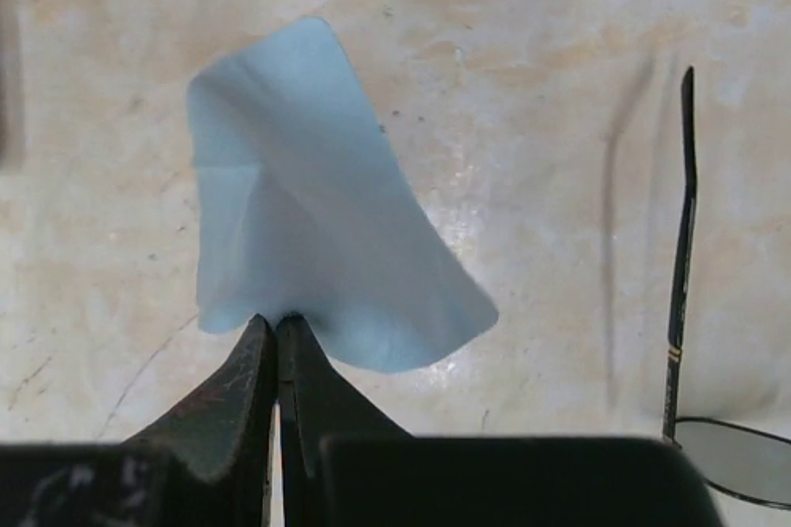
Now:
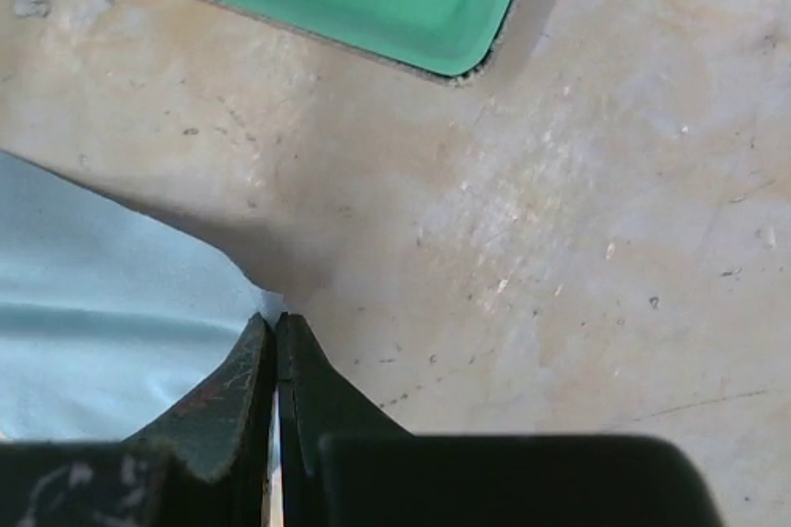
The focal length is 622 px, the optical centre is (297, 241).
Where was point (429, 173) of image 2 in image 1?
[4, 227]
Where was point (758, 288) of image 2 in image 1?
[202, 231]
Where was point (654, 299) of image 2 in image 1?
[151, 256]
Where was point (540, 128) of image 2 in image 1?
[48, 184]
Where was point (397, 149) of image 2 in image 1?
out of view
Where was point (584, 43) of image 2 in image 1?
[49, 134]
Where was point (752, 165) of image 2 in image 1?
[162, 167]
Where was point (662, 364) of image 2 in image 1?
[176, 292]
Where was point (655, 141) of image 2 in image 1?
[108, 171]
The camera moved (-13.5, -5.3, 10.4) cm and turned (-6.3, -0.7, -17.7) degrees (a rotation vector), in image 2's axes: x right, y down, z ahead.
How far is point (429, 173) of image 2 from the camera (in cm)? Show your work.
Same point in image 1: (4, 227)
Lens distortion: small
Corrected for the turn = (4, 227) rotated by (6.3, 0.7, 17.7) degrees = (37, 71)
Shift in x = 37 - 429 = -392 px
Pixels from centre = 37 - 297 = -260 px
Depth = (focal length * move right - pixels from centre * move ahead) / shift = (622 * (-13.5) - (-260) * 10.4) / (-392) = (-8397 - (-2704)) / (-392) = -5693 / (-392) = 14.5 cm
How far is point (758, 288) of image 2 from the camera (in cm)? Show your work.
Same point in image 1: (202, 231)
Lens distortion: small
Corrected for the turn = (202, 231) rotated by (6.3, 0.7, 17.7) degrees = (227, 136)
Shift in x = 227 - 758 = -531 px
Pixels from centre = 227 - 297 = -70 px
Depth = (focal length * move right - pixels from centre * move ahead) / shift = (622 * (-13.5) - (-70) * 10.4) / (-531) = (-8397 - (-728)) / (-531) = -7669 / (-531) = 14.4 cm
